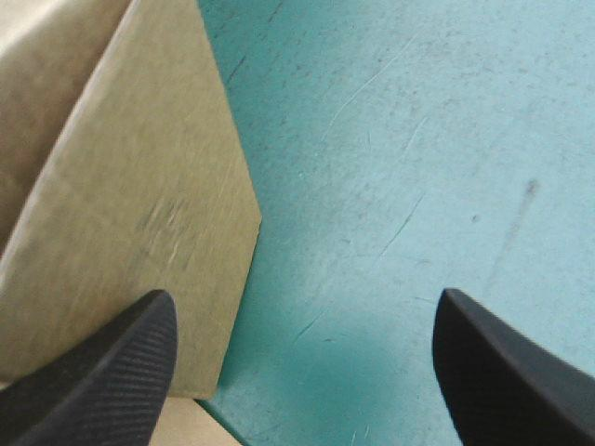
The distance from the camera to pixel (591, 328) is 24.0 centimeters.
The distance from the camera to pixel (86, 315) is 9.8 centimeters.
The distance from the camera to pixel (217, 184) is 17.0 centimeters.
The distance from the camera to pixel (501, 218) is 26.0 centimeters.
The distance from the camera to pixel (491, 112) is 27.9 centimeters.
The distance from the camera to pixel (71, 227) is 8.8 centimeters.
